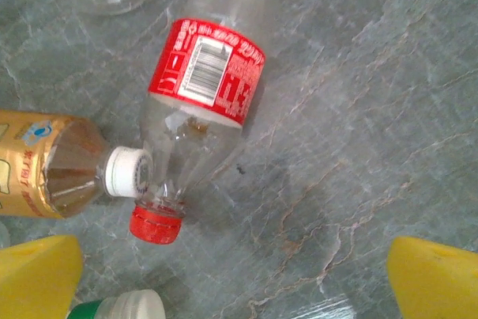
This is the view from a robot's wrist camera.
The white cap located at (129, 165) would linger in the frame longest under a pan in which direction, left or right? Answer: left
Suppose the white cap located at (129, 165) was accidentally set down in the bottle located at (211, 63)'s spot. To return it, should it go left or right in this view? Answer: left
